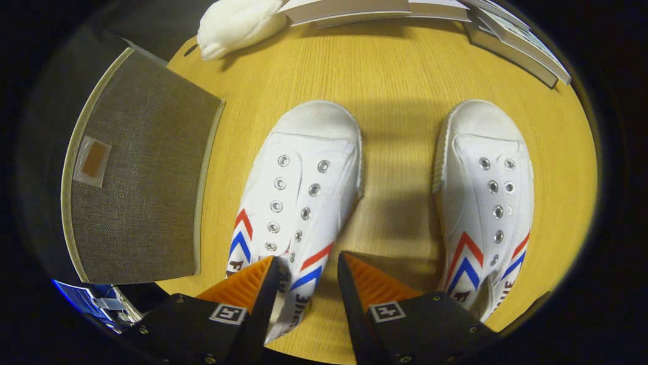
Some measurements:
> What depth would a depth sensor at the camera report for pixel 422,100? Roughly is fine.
From the viewpoint of this photo, pixel 422,100 is 17 centimeters away.
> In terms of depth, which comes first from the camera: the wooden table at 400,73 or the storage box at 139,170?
Out of the wooden table at 400,73 and the storage box at 139,170, closest to the camera is the storage box.
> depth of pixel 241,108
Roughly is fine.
The range from the camera to pixel 241,108 is 23 centimeters.
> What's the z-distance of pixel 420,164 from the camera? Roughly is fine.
Looking through the camera, pixel 420,164 is about 16 centimeters away.
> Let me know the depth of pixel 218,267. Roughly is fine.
The distance between the lens and pixel 218,267 is 19 centimeters.
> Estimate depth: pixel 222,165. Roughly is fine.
Pixel 222,165 has a depth from the camera of 21 centimeters.
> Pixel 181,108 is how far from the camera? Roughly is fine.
The range from the camera to pixel 181,108 is 17 centimeters.
